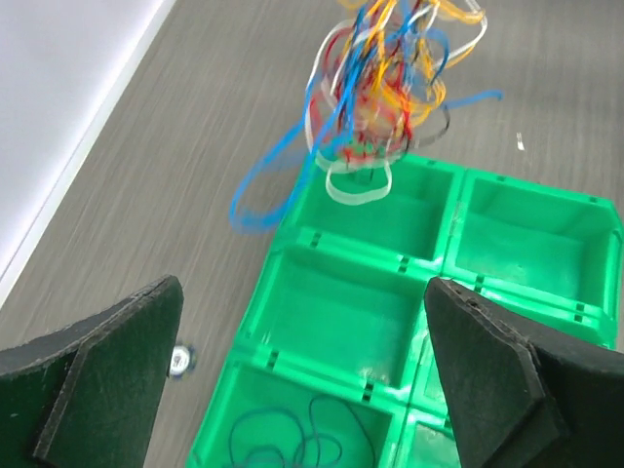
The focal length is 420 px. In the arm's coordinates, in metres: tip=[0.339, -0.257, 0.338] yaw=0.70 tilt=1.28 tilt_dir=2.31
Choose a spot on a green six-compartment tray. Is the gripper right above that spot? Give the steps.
Green six-compartment tray: pixel (520, 238)
Where the gripper would land: (347, 372)
Gap right in the image ≈ 0.201 m
Gap up in the image ≈ 0.145 m
Image right, in the arm's axes = (cos(yaw), sin(yaw)) = (cos(0.70), sin(0.70)) = (0.765, 0.644)
Image up, in the arm's axes = (-sin(yaw), cos(yaw)) = (-0.644, 0.765)
Move = gap right × image right + gap up × image up = 0.201 × (0.765, 0.644) + 0.145 × (-0.644, 0.765) = (0.060, 0.240) m
Target = tip + move = (0.339, -0.257) + (0.060, 0.240) = (0.399, -0.017) m
Distance to move = √(0.060² + 0.240²) = 0.247 m
Lined up (within 0.02 m)? 0.247 ≥ 0.02, so no
